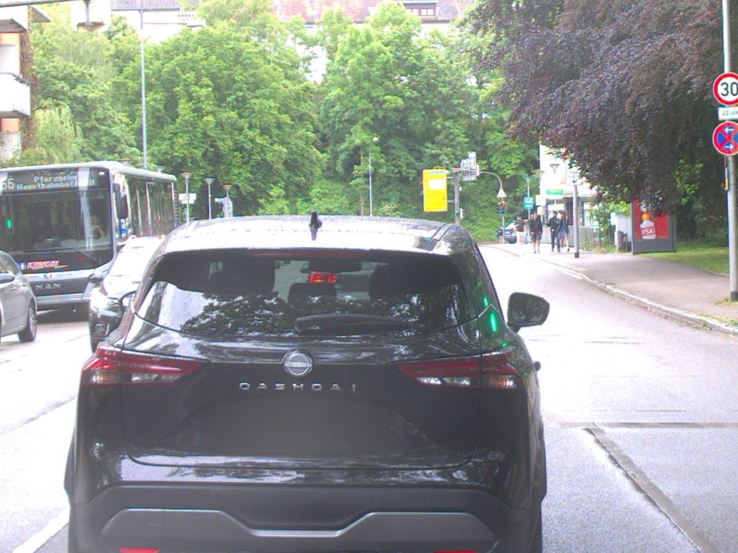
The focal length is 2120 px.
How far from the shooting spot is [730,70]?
46136 mm

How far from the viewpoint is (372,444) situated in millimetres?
7452

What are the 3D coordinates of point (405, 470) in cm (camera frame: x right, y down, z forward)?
(13, 67, 743)

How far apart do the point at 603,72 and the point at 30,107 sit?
1880cm

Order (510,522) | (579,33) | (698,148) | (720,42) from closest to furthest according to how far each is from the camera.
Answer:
(510,522)
(720,42)
(579,33)
(698,148)

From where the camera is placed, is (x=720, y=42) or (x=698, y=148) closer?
(x=720, y=42)

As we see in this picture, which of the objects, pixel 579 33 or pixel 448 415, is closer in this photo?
pixel 448 415

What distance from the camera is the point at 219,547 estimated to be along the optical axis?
293 inches

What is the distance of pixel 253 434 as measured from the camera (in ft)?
24.5

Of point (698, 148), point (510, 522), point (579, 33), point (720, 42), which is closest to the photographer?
point (510, 522)

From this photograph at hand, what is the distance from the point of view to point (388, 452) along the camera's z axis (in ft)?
24.5

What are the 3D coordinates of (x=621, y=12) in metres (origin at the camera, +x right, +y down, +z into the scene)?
(5.88, -6.10, 49.19)

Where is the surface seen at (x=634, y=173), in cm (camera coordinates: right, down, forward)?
(779, -299, 6203)

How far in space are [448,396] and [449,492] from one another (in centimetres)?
34

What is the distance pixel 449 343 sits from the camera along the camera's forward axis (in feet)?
24.3

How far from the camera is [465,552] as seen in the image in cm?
742

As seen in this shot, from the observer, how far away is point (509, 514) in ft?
24.4

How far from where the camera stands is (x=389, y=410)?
7.49 m

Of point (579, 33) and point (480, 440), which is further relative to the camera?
point (579, 33)

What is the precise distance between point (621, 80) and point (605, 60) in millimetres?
4138

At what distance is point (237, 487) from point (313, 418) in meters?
0.37

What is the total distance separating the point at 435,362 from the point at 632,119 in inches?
1833

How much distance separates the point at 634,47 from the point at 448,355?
49.2 meters
